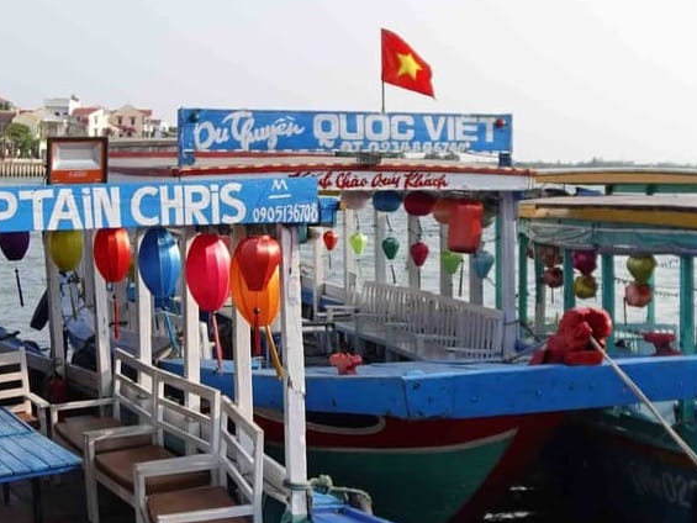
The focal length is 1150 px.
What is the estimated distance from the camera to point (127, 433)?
7.41 metres

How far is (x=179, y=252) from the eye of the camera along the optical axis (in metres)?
7.42

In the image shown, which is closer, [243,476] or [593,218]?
[243,476]

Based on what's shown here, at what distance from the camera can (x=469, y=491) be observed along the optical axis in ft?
29.7

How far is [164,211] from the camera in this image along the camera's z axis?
550 cm

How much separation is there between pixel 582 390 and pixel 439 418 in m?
1.02

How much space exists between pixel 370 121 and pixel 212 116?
4.95ft

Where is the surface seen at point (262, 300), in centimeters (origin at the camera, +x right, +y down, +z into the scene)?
(-45, 20, 602)

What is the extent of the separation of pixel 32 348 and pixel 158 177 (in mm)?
2983

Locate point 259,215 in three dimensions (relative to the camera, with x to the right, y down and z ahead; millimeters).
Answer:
(-448, -233, 5774)

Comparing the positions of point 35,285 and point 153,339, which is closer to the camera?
point 153,339

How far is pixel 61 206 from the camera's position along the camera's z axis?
520 cm

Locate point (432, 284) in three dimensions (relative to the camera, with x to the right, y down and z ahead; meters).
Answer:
(2.73, 0.74, 38.09)

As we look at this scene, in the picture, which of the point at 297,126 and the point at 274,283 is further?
the point at 297,126

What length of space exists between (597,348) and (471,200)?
3.40m

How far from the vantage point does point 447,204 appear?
1118 centimetres

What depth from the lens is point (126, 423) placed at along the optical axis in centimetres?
836

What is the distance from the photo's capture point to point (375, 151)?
34.1 feet

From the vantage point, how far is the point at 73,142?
7.18 m

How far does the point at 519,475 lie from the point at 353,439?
1.63 meters

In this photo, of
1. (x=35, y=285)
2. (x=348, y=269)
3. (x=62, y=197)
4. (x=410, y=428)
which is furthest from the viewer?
(x=35, y=285)

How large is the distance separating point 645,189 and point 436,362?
7363mm

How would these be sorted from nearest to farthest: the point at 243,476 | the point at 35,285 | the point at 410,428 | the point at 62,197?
the point at 62,197
the point at 243,476
the point at 410,428
the point at 35,285
